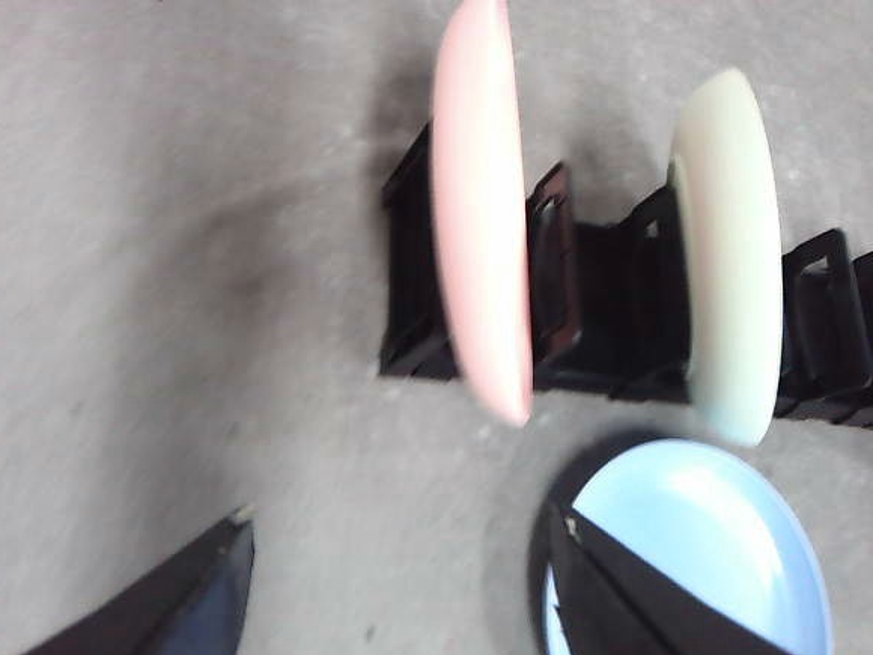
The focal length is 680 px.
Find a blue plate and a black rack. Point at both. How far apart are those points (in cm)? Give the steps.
Blue plate: at (687, 505), depth ≈ 42.1 cm
Black rack: at (607, 285), depth ≈ 44.3 cm
Gap across the image ≈ 14.4 cm
Depth gap = 44.3 - 42.1 = 2.2 cm
Distance = sqrt(gap across the image^2 + depth gap^2) = sqrt(14.4^2 + 2.2^2) = 14.6 cm
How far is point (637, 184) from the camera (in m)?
0.498
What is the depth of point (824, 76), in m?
0.617
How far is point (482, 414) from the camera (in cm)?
40.2
